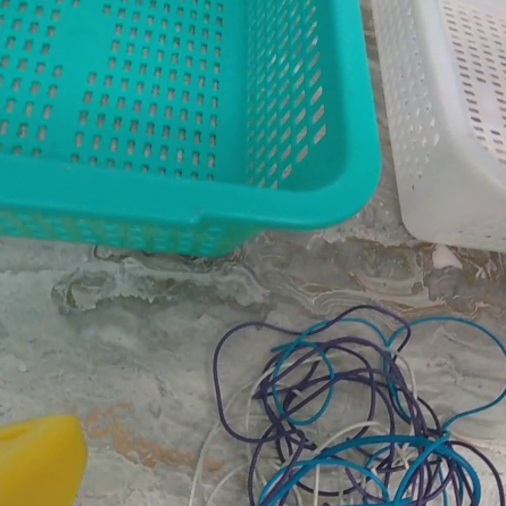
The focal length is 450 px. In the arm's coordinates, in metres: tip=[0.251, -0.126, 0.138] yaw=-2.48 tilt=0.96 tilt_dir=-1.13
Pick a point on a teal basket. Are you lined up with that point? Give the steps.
Teal basket: pixel (185, 126)
Spot straight below the gripper: (220, 473)
Error right in the image ~ -0.038 m
Error up in the image ~ 0.186 m
Image right, in the arm's axes = (cos(yaw), sin(yaw)) = (cos(-2.48), sin(-2.48)) = (-0.789, -0.614)
Image up, in the arm's axes = (-sin(yaw), cos(yaw)) = (0.614, -0.789)
Move = error right * image right + error up * image up = -0.038 * (-0.789, -0.614) + 0.186 * (0.614, -0.789) = (0.144, -0.123) m
Goal = tip + move = (0.251, -0.126) + (0.144, -0.123) = (0.395, -0.249) m
Distance to move = sqrt(0.144**2 + (-0.123)**2) = 0.189 m
Lined up (within 0.02 m)? 0.189 >= 0.02, so no
